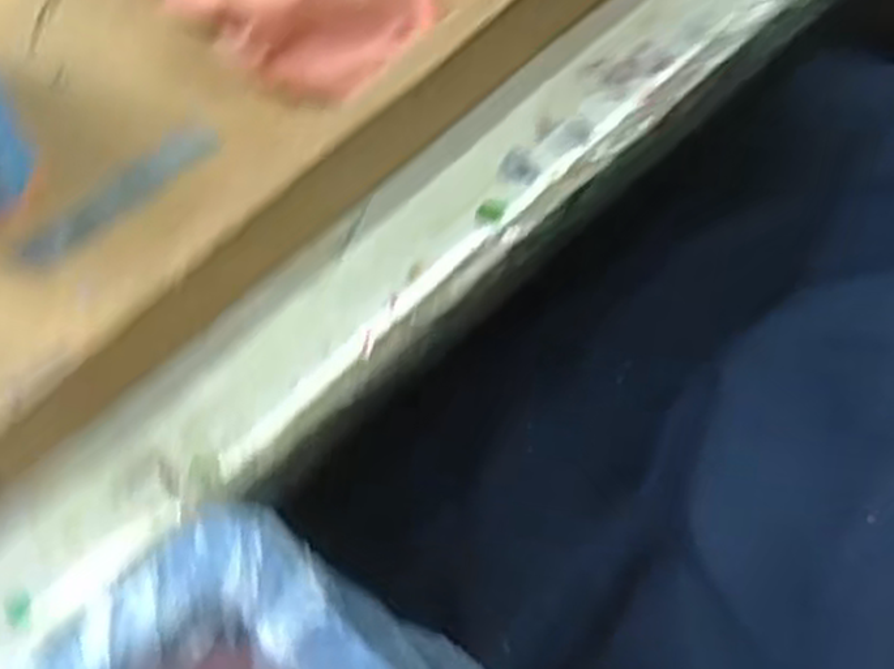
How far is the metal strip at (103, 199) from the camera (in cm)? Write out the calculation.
Endpoints: (18, 262), (213, 132)
Physical size ≈ 9.7 cm
Apparent size = √((213 - 18)² + (262 - 132)²) = 234 px
Focal length ≈ 1040 px
Distance from the camera = focal length × physical size / apparent size = 1040 × 9.7 / 234 = 43.1 cm
